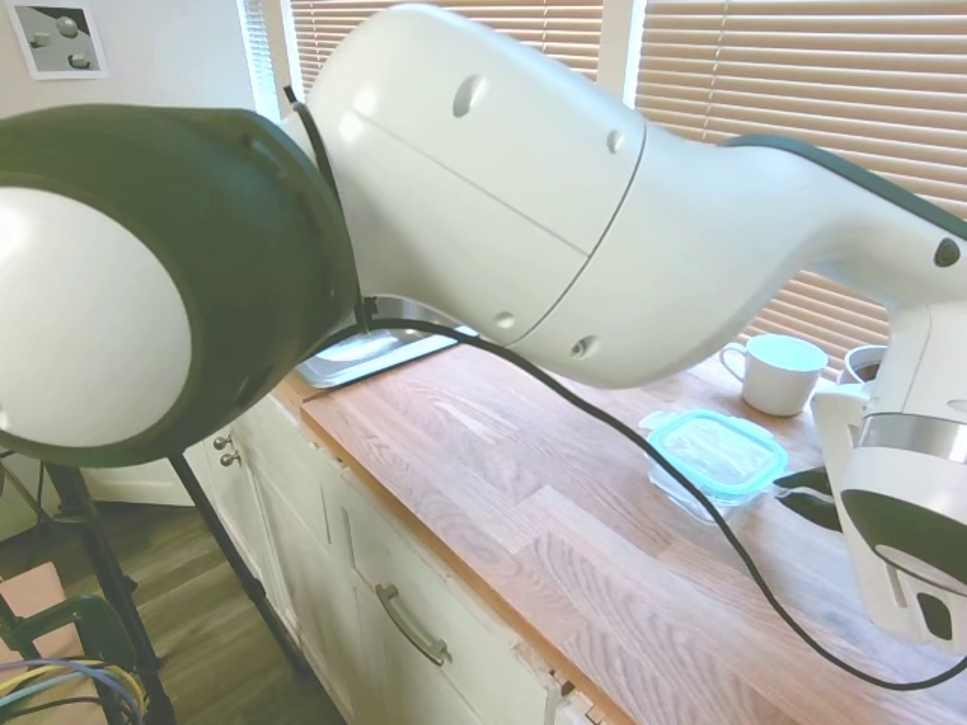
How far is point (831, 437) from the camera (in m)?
0.49
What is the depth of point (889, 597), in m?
0.46
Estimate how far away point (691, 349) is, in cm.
19.8
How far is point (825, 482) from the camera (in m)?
0.52
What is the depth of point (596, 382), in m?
0.21
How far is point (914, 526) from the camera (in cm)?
28.8
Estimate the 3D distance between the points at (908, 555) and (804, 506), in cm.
26.9
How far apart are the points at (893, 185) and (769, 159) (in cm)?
7.6
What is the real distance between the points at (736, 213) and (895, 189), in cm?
11.8
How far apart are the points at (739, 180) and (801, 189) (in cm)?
3.7
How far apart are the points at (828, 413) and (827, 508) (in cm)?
9.6
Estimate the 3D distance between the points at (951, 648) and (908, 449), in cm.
19.9
